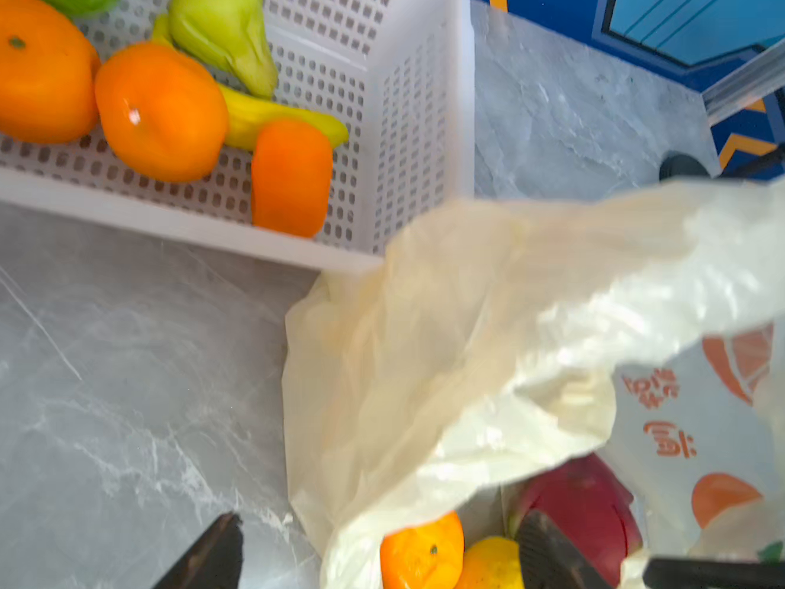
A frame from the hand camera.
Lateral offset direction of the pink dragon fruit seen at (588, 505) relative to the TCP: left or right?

Going by the photo, right.

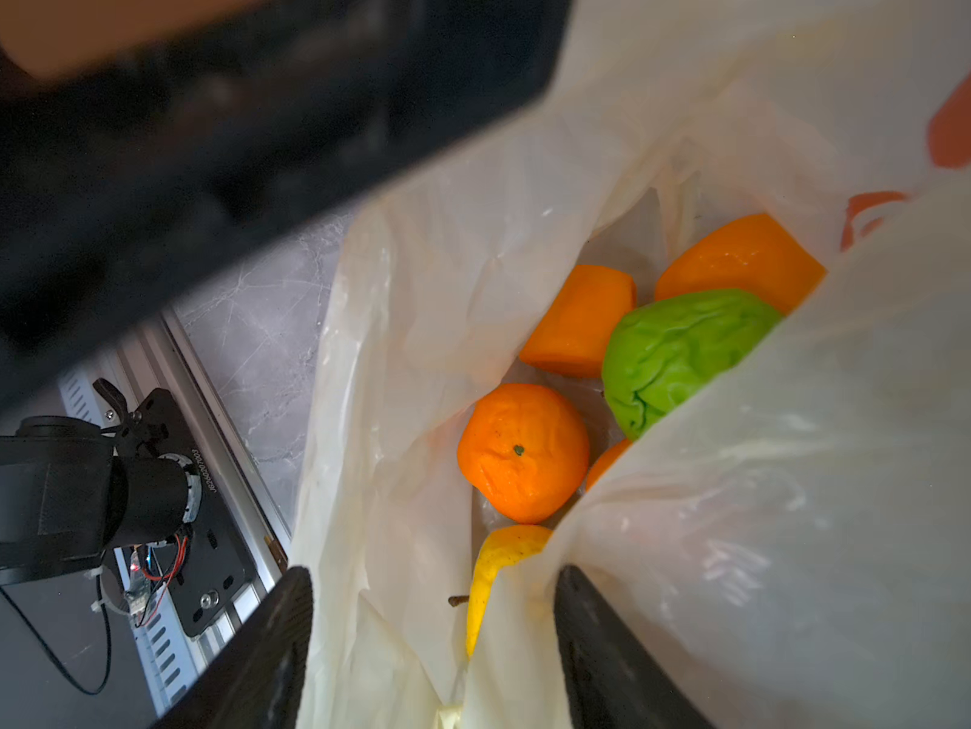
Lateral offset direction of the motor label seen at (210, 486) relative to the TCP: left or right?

Going by the photo, left.

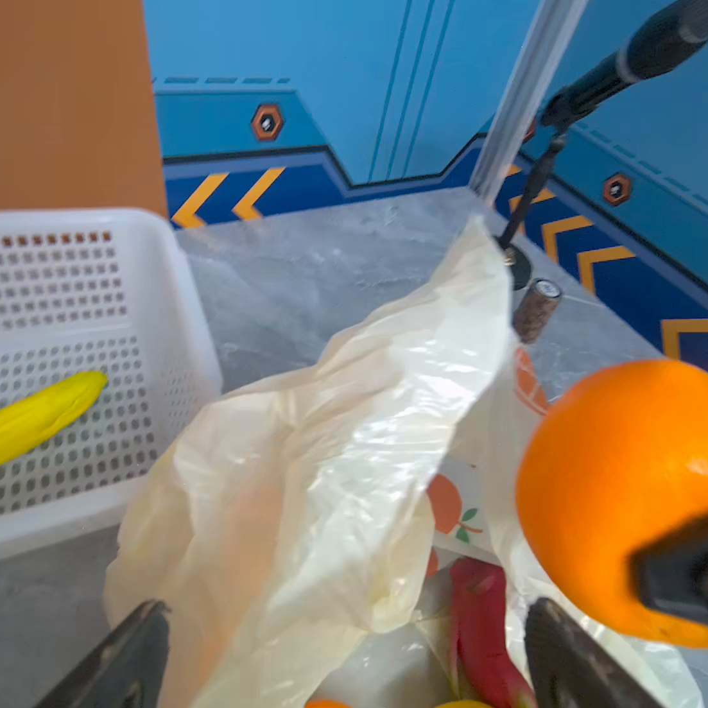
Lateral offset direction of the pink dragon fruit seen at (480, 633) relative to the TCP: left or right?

Going by the photo, right.

